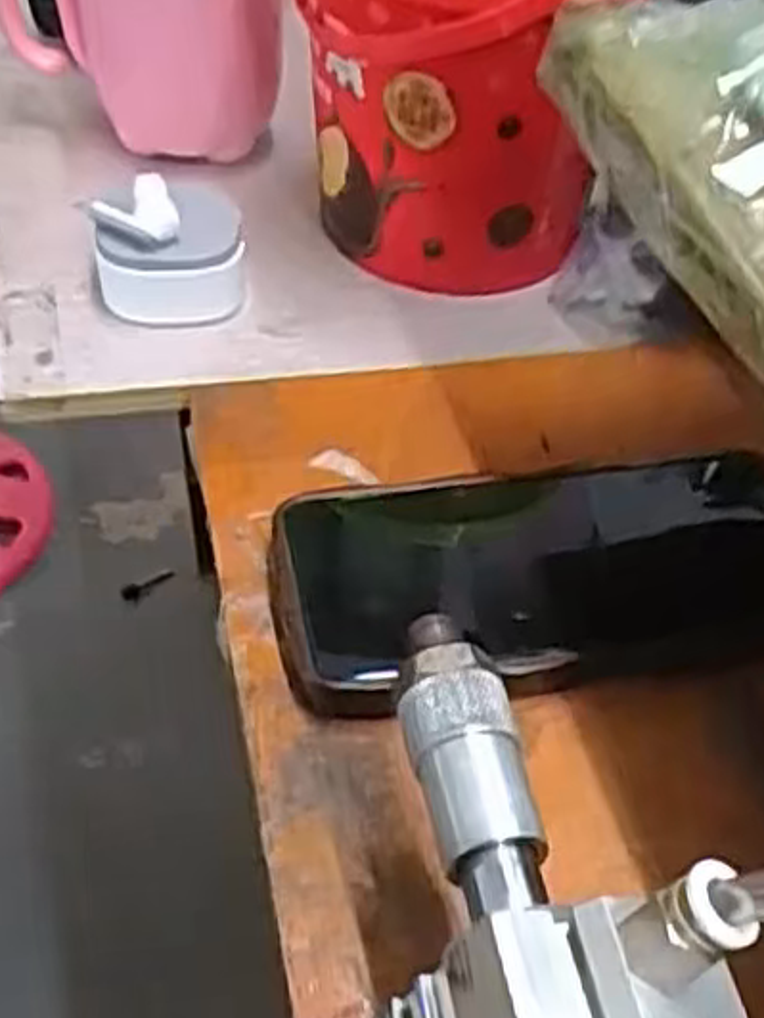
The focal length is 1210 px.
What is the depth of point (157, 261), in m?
0.42
